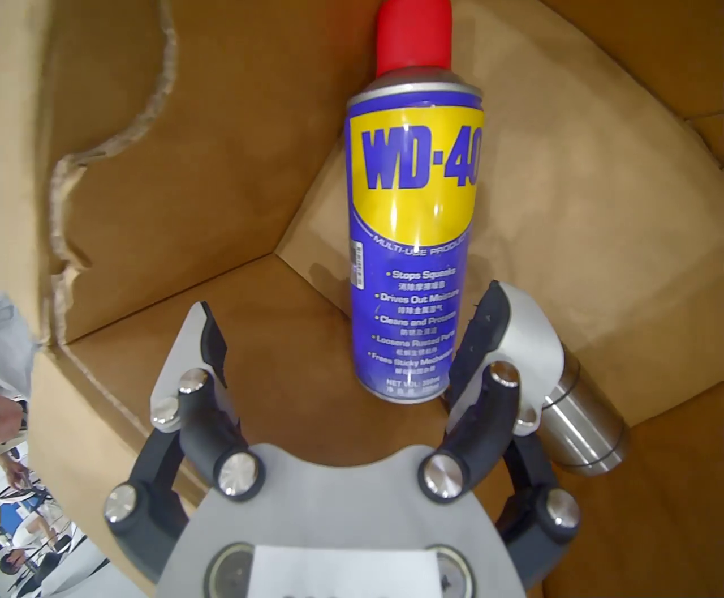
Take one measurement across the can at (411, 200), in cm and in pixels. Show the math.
True size ≈ 5.9 cm
Edge pixels: (347, 193), (474, 207)
Apparent size = sqrt((474 - 347)^2 + (207 - 193)^2) = 128 px
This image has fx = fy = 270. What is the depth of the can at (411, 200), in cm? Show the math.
Distance = focal length * true size / apparent size = 270 * 5.9 / 128 = 12.4 cm
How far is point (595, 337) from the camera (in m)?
0.158
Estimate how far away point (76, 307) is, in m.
0.095
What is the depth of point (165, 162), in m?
0.088
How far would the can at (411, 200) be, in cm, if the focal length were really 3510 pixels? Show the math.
Distance = focal length * true size / apparent size = 3510 * 5.9 / 128 = 161.8 cm
